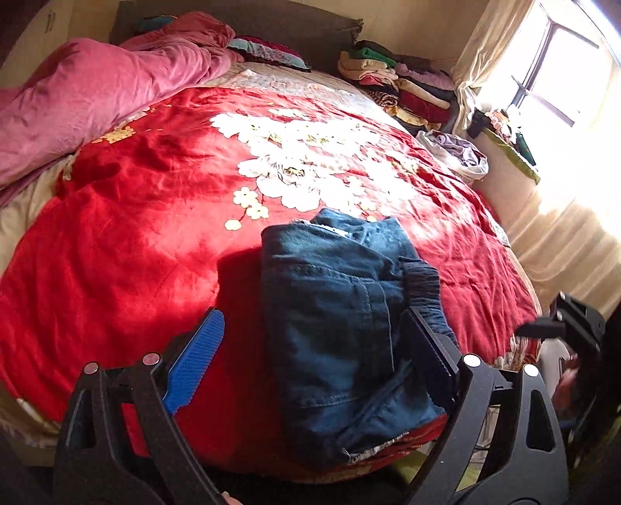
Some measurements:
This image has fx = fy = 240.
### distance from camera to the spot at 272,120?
around 42.7 centimeters

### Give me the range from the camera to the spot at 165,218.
around 20.7 centimeters

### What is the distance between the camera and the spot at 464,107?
around 138.8 centimeters

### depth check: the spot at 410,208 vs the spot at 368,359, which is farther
the spot at 410,208

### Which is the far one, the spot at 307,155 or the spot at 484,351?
the spot at 307,155

